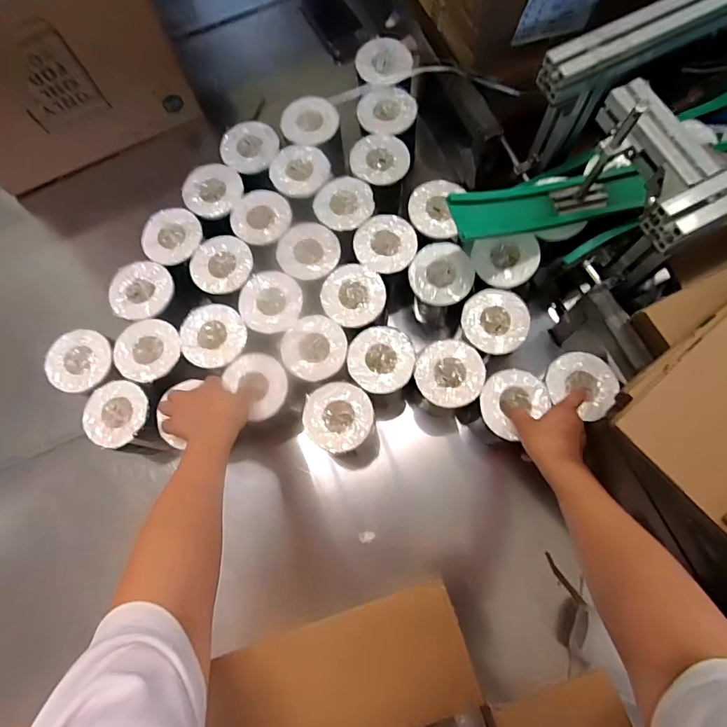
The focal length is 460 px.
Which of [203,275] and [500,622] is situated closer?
[203,275]

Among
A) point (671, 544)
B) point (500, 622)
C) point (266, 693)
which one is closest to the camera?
point (266, 693)

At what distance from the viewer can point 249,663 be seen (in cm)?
35.1

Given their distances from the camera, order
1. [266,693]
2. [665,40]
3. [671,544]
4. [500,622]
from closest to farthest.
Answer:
[266,693] < [665,40] < [671,544] < [500,622]

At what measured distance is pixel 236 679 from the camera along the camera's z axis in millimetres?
347

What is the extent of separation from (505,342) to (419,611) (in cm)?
37.8

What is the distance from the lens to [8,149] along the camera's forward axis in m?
0.78

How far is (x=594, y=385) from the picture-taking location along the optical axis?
1.986ft

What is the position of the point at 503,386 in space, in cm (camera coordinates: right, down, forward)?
(18.6, 3.0, 61.2)

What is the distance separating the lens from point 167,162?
895mm

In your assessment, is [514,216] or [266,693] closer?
[266,693]

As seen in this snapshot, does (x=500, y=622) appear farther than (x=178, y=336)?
Yes

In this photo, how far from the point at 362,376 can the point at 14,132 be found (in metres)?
0.71

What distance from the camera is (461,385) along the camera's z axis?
2.033 ft

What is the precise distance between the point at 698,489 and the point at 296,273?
0.60 m

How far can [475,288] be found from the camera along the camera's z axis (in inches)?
25.91

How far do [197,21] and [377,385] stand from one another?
836 millimetres

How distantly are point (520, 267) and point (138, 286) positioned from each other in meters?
0.56

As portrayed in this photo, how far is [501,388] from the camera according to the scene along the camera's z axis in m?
0.61

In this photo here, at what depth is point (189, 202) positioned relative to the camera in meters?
0.70

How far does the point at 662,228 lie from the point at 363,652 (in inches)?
19.51

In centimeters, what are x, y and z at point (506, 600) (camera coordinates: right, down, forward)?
(27.6, 45.9, 88.8)

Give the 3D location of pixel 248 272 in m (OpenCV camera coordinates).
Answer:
(-0.169, -0.134, 0.675)
